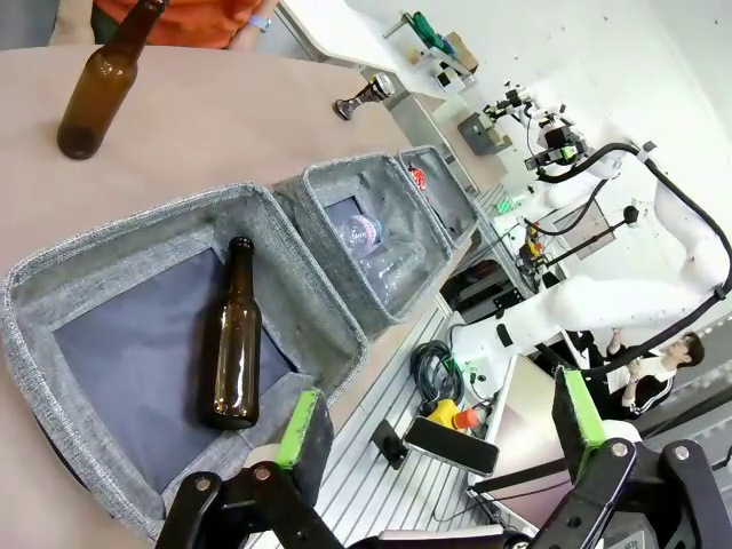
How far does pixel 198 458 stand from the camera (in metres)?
0.318

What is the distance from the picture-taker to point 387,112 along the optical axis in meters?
1.096

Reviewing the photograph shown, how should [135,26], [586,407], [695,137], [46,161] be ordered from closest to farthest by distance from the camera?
[586,407], [135,26], [46,161], [695,137]

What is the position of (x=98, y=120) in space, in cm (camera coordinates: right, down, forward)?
(-25.2, -15.1, 31.4)

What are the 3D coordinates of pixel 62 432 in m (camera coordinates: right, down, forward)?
(-0.186, 0.093, 0.193)

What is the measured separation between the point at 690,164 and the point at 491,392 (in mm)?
2920

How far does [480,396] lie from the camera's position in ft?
3.259

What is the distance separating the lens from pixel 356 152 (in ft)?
2.722

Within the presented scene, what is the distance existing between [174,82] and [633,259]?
349.1cm

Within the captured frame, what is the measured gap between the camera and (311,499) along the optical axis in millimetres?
104

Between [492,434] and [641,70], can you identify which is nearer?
[492,434]

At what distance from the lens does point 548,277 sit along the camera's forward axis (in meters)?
2.003

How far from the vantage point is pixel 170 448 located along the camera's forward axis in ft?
0.990

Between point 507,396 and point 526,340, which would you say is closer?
point 526,340

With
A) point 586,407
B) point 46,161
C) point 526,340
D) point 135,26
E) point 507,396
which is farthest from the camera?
point 507,396

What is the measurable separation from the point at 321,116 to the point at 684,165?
3.148 meters

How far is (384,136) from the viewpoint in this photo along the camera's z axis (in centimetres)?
100.0

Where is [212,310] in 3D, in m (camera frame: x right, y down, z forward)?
(-0.155, 0.030, 0.398)

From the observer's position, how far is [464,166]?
188.9 cm

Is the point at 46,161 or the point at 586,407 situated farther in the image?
the point at 46,161

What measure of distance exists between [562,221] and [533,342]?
67.84 inches

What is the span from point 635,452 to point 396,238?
2.139ft

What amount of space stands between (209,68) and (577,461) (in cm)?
70.4
